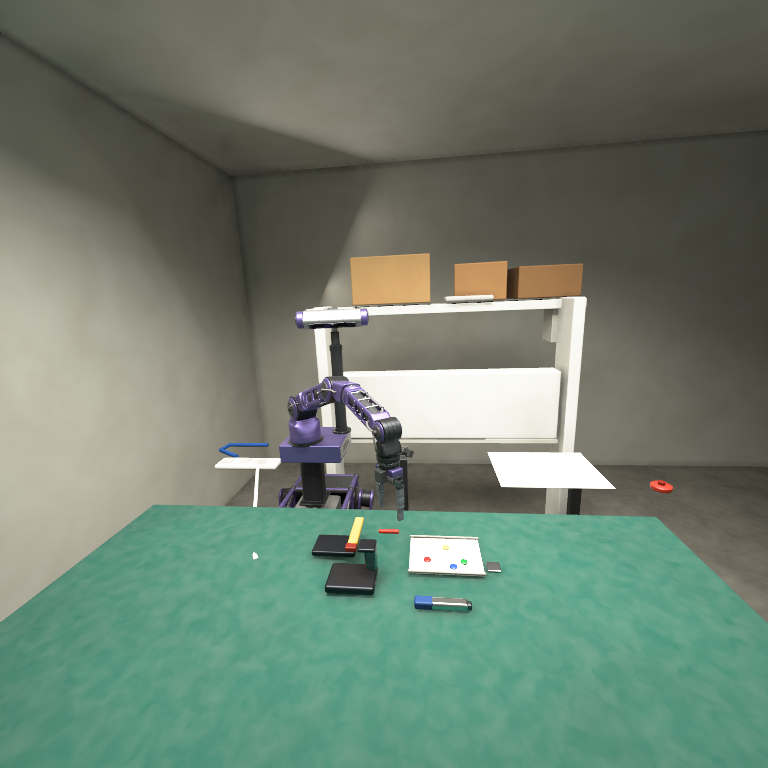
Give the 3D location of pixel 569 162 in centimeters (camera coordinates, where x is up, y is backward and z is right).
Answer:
(167.3, -275.9, 140.1)

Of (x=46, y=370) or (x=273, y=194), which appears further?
(x=273, y=194)

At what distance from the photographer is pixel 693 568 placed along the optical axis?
1.052 metres

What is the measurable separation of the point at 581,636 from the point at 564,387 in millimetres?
1324

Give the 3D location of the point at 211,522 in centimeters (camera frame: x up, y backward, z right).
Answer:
(-52.1, -137.5, -64.9)

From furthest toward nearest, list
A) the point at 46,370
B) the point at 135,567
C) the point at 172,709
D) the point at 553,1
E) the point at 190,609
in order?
the point at 46,370
the point at 553,1
the point at 135,567
the point at 190,609
the point at 172,709

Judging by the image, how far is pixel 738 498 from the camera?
267.5 cm

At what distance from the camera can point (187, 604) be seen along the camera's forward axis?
1001 mm

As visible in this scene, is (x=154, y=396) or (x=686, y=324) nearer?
(x=154, y=396)

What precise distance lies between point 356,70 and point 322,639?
7.380 feet

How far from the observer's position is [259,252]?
124.63 inches

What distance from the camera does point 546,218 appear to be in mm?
2863

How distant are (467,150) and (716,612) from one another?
294.5cm

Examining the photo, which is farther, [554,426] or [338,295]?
[338,295]

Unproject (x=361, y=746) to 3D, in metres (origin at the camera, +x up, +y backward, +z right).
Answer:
(-0.661, -0.667, -0.041)

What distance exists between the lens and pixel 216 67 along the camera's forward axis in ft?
5.418

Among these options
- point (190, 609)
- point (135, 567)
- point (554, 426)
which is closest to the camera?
point (190, 609)

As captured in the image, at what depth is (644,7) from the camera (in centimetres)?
140.5

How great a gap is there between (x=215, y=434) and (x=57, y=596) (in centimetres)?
176.2

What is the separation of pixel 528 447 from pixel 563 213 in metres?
1.959

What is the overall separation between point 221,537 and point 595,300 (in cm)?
308.6

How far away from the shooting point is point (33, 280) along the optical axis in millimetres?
1495

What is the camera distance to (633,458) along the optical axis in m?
3.227
